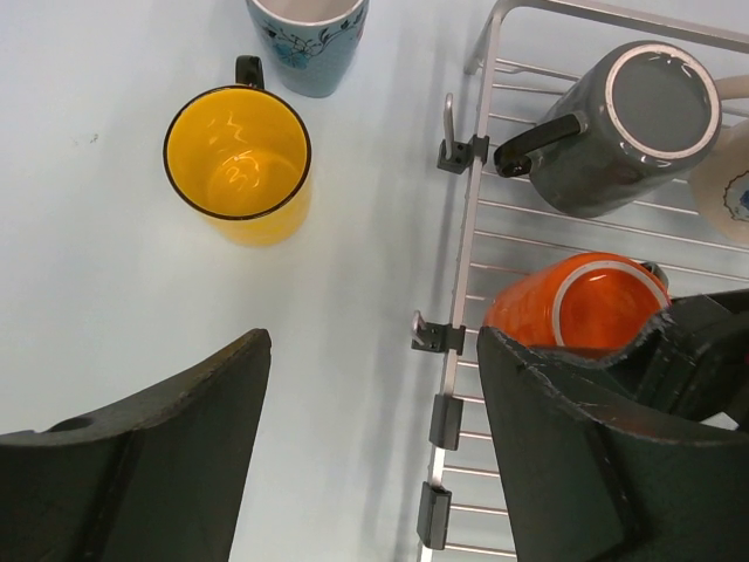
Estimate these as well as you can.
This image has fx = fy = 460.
Q: After rotating the image a quarter turn to the left, would the dark grey cup seen at (632, 123) sit above or below the blue cup seen at (307, 35)?
a. above b. below
A: a.
Q: If this photo were flipped vertically, top to bottom, would the dark grey cup seen at (632, 123) be on the left or right side of the blue cup seen at (307, 35)?
a. left b. right
A: b.
Q: In a top-to-bottom list of what's in the photo, would the dark grey cup seen at (632, 123) be placed ahead of the blue cup seen at (307, 35)?
a. no b. yes
A: a.
Q: Which way should the yellow cup seen at (238, 164) slide to reach the nearer side edge of the photo, right or left?
a. left b. right
A: a.
